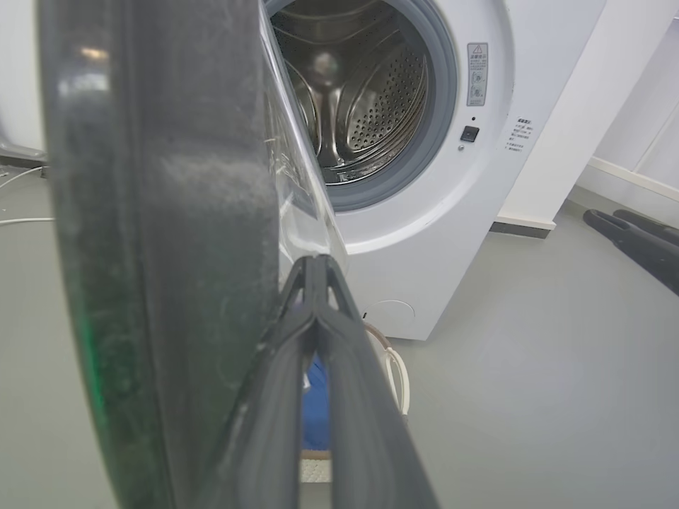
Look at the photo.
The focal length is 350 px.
**What's the distance from my viewpoint to point (468,224)?
1) 12.5 in
2) 23.6 in
3) 44.8 in**
2

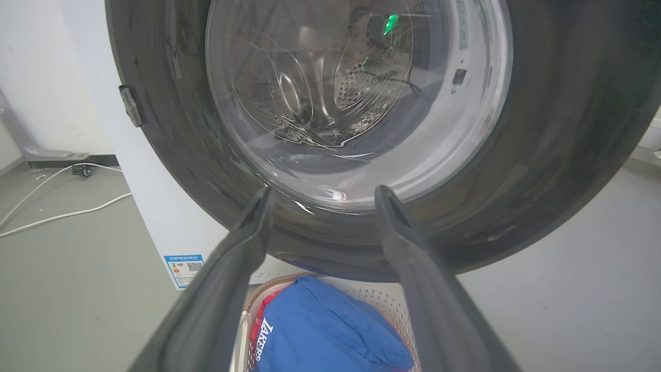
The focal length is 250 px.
**What's the distance from my viewpoint to point (66,157)?
1) 35.0 in
2) 25.0 in
3) 17.8 in**
1

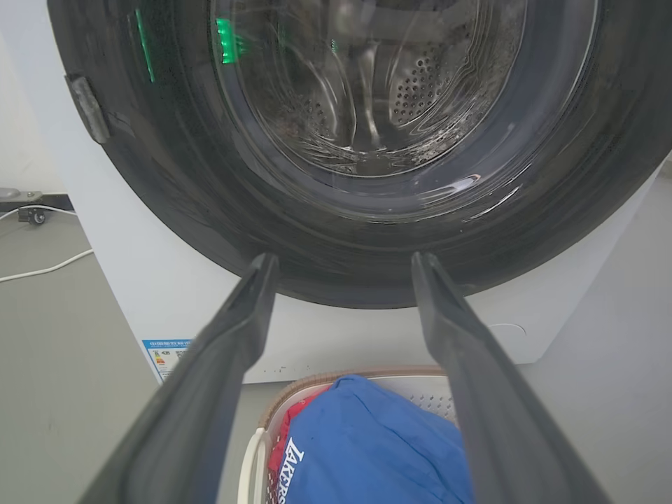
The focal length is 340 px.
**What's the distance from my viewpoint to point (519,106)?
1) 4.3 in
2) 13.0 in
3) 22.7 in
4) 7.5 in**
2

